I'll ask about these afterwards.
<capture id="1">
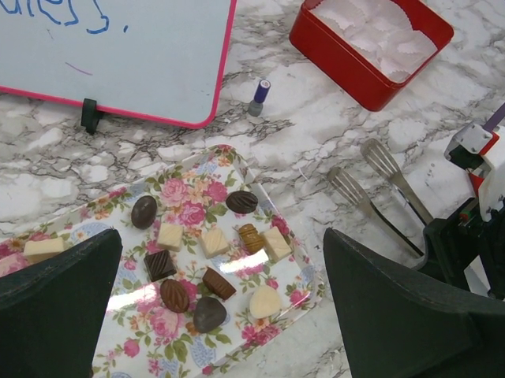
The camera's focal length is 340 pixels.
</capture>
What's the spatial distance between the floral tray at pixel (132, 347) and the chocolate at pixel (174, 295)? approx. 61 mm
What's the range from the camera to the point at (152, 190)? approx. 381 mm
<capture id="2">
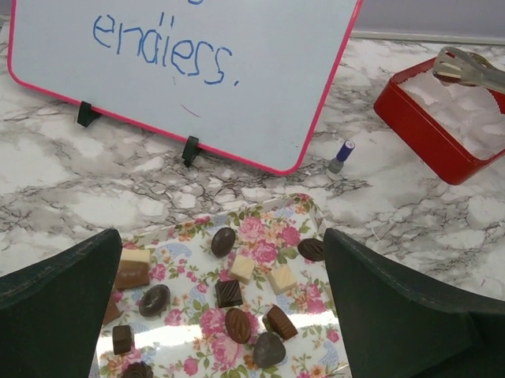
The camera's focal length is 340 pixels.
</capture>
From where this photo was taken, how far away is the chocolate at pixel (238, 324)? approx. 347 mm
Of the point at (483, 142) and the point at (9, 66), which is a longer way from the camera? the point at (483, 142)
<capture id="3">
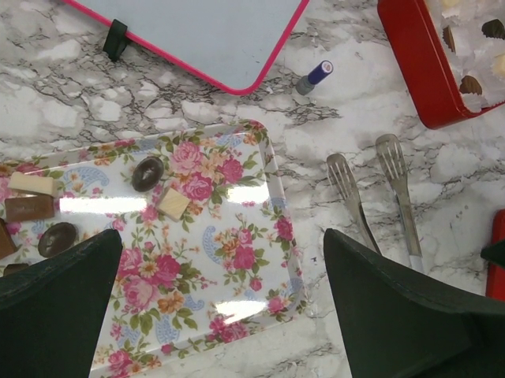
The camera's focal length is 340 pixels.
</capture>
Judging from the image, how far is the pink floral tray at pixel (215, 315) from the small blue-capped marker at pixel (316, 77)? approx. 266 mm
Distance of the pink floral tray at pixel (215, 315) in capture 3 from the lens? approx. 342 mm
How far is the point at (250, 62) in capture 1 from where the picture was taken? approx. 492 mm
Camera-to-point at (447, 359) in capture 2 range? approx. 65 mm
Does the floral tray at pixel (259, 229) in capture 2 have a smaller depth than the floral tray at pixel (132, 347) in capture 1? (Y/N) N
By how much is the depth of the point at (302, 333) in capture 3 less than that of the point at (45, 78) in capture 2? 78 mm
